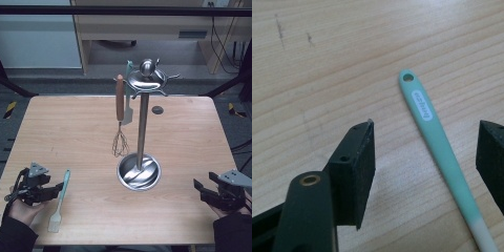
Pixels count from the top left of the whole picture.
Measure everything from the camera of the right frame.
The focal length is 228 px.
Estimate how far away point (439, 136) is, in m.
0.142
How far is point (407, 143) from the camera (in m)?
0.147
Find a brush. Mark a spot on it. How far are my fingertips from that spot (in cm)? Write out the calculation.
Where the fingertips would meet: pixel (424, 139), depth ~ 11.2 cm
Brush: pixel (436, 138), depth ~ 14.2 cm
Ahead = object depth - fingertip depth = 14.2 - 11.2 = 3.0 cm
Right of the fingertips ~ 1.0 cm
Down from the fingertips ~ 0.1 cm
Total distance = sqrt(ahead**2 + right**2 + down**2) = sqrt(3.0**2 + 1.0**2 + 0.1**2) = 3.2 cm
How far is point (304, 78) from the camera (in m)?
0.166
